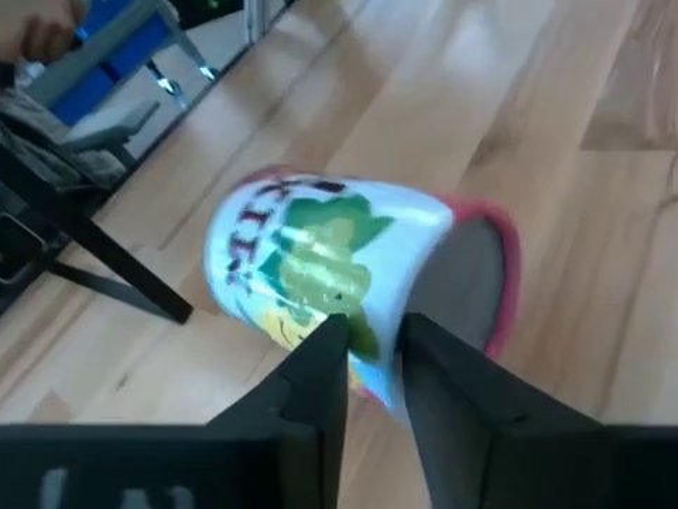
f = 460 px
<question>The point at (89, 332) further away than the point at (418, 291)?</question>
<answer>Yes</answer>
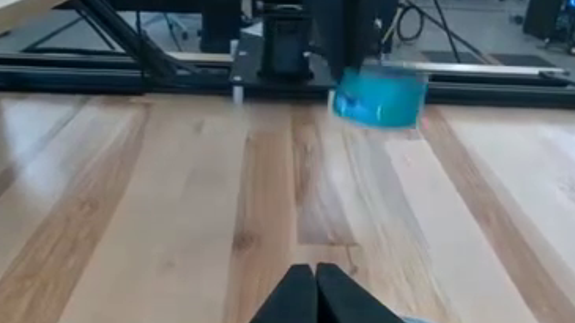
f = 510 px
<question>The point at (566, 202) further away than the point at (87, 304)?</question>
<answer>Yes</answer>
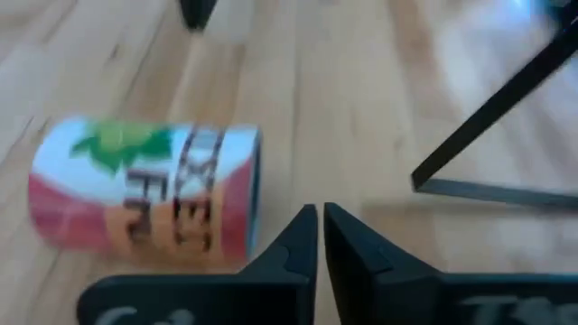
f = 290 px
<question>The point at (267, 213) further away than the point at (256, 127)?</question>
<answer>No</answer>
